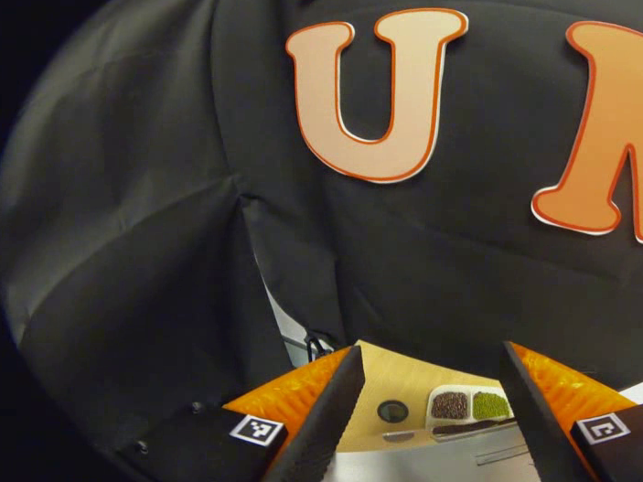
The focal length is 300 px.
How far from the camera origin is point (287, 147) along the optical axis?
1.906 feet

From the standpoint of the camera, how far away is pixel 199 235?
0.62m

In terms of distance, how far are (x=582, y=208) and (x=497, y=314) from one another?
0.25 m

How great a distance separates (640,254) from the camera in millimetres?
194

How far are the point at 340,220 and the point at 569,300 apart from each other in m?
0.43

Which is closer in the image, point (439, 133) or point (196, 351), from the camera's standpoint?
point (439, 133)

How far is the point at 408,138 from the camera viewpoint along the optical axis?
35.9cm

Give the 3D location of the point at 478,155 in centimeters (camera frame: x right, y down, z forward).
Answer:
(18.3, -12.1, 30.1)

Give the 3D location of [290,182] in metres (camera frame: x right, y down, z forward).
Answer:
(-0.073, -0.141, 0.629)

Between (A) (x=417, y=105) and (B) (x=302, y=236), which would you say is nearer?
(A) (x=417, y=105)

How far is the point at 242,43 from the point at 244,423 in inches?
27.43

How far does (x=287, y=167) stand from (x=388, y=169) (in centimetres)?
27.0

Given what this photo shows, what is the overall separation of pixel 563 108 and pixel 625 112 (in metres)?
0.07

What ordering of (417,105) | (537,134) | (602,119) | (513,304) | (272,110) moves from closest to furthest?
(602,119) → (537,134) → (417,105) → (513,304) → (272,110)

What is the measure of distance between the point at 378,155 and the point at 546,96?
0.26 meters

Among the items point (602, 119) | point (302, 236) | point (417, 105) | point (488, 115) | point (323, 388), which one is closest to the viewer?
point (323, 388)

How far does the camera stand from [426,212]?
0.40 m

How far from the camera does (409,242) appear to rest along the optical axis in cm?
45.8

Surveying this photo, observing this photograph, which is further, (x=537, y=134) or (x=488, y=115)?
(x=488, y=115)

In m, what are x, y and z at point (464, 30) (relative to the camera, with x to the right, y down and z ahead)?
(0.134, -0.281, 0.226)

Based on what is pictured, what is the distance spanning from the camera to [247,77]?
527 mm

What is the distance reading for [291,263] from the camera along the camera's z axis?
0.77m

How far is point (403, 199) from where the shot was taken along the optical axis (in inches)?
16.64
